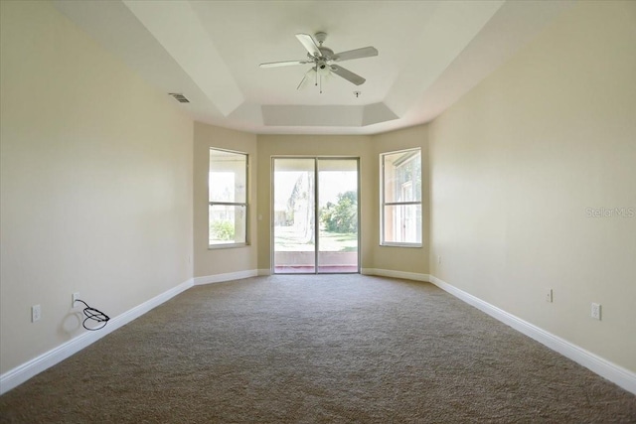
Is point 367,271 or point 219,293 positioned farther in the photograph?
point 367,271

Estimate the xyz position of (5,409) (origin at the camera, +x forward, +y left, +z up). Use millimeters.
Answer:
(1706, 1716, -1086)

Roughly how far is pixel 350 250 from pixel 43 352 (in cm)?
446

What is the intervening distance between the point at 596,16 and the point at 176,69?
3.47m

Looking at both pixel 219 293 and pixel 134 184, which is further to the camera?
pixel 219 293

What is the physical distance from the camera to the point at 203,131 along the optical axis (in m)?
4.96

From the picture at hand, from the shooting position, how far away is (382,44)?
3275 mm

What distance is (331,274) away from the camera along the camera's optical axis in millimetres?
5676

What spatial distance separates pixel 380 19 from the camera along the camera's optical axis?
2.88 meters

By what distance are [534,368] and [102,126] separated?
3.97 m

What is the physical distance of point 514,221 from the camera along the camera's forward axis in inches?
116

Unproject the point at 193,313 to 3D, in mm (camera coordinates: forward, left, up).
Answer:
(3439, 1381, -1122)

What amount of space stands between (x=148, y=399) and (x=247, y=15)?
3042 mm

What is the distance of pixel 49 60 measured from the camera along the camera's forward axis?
2229 mm

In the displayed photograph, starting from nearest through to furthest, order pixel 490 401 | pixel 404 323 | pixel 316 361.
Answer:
pixel 490 401, pixel 316 361, pixel 404 323

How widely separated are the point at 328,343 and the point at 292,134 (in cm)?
398

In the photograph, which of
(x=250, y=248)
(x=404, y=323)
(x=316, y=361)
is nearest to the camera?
(x=316, y=361)

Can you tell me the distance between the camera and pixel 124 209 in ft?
10.3

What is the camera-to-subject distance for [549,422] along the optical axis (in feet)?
5.23

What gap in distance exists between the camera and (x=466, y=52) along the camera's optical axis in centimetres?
281

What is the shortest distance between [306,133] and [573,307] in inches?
173

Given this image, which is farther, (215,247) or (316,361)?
(215,247)

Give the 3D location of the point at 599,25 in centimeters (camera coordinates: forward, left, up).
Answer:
(207, -188, 125)
